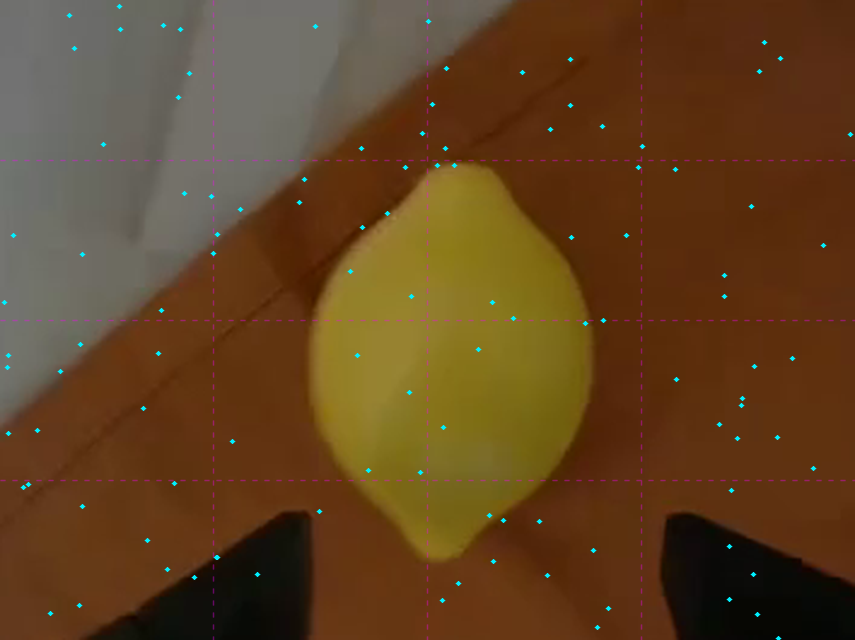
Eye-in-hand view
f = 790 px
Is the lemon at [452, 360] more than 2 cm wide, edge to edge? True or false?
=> True
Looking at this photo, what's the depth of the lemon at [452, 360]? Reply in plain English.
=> I'd say 10.6 cm.
